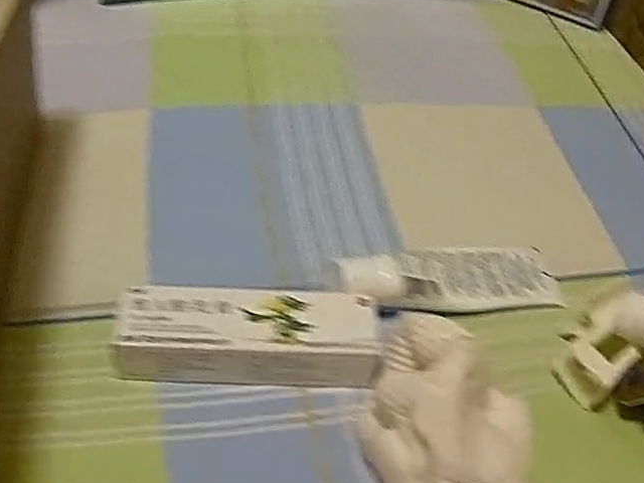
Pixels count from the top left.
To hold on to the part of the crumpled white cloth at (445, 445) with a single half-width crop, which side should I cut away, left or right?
left
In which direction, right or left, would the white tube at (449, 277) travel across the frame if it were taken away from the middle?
right
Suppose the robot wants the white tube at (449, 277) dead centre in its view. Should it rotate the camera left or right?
right
